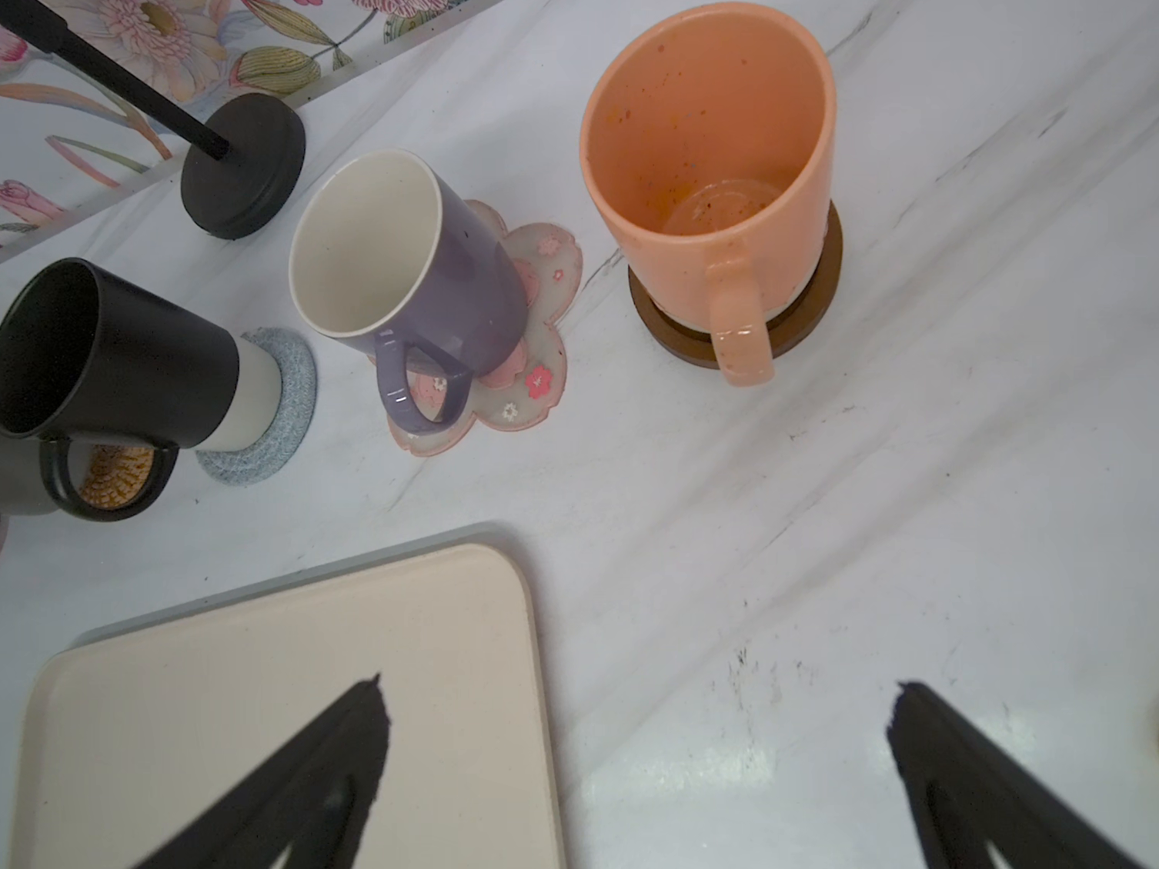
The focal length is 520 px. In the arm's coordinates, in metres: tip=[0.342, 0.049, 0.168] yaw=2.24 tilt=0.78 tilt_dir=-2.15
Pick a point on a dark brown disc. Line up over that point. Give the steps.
Dark brown disc: at (819, 306)
Where the gripper would land: (732, 628)
Error right in the picture ≈ 0.050 m
Error up in the picture ≈ 0.138 m
Picture right, in the arm's axes = (cos(yaw), sin(yaw)) = (cos(2.24), sin(2.24)) = (-0.620, 0.784)
Picture up, in the arm's axes = (-sin(yaw), cos(yaw)) = (-0.784, -0.620)
Move = error right * picture right + error up * picture up = 0.050 * (-0.620, 0.784) + 0.138 * (-0.784, -0.620) = (-0.139, -0.046) m
Target = tip + move = (0.342, 0.049) + (-0.139, -0.046) = (0.203, 0.003) m
Length of the move = sqrt((-0.139)^2 + (-0.046)^2) = 0.146 m
Already lined up (within 0.02 m)? 0.146 >= 0.02, so no
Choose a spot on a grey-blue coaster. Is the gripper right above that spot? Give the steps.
Grey-blue coaster: at (292, 387)
Where the gripper would land: (732, 628)
Error right in the picture ≈ -0.281 m
Error up in the picture ≈ 0.135 m
Picture right, in the arm's axes = (cos(yaw), sin(yaw)) = (cos(2.24), sin(2.24)) = (-0.620, 0.784)
Picture up, in the arm's axes = (-sin(yaw), cos(yaw)) = (-0.784, -0.620)
Move = error right * picture right + error up * picture up = -0.281 * (-0.620, 0.784) + 0.135 * (-0.784, -0.620) = (0.068, -0.304) m
Target = tip + move = (0.342, 0.049) + (0.068, -0.304) = (0.410, -0.255) m
Length of the move = sqrt(0.068^2 + (-0.304)^2) = 0.312 m
Lined up (within 0.02 m)? 0.312 >= 0.02, so no
